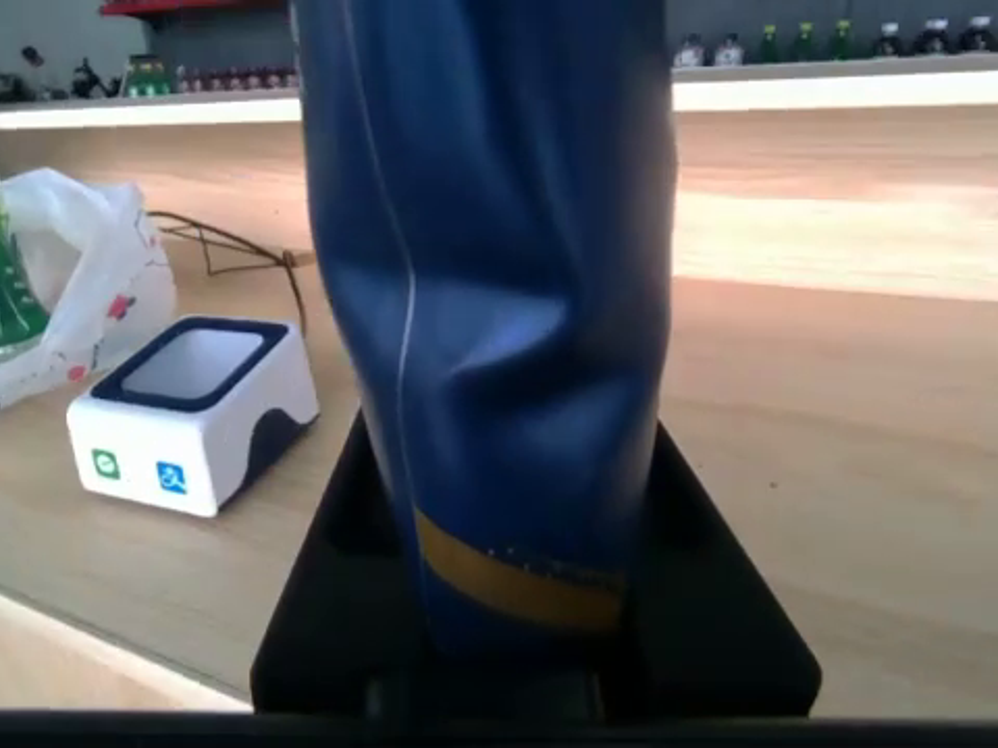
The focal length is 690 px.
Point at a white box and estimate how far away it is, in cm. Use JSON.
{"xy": [192, 416], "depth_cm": 37.2}
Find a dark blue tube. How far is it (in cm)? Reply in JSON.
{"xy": [475, 169], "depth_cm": 5.0}
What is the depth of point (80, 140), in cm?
99.7
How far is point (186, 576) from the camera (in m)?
0.36
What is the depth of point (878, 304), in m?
0.56
